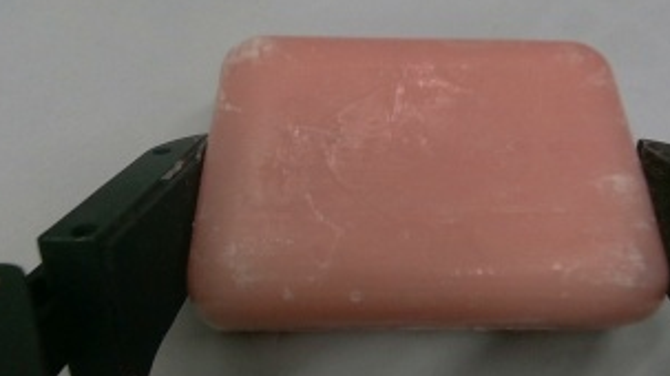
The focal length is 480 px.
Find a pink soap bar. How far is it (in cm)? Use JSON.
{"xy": [423, 200], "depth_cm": 7.5}
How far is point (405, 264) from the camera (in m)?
0.070
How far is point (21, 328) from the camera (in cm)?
5.3
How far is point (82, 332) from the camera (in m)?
0.062
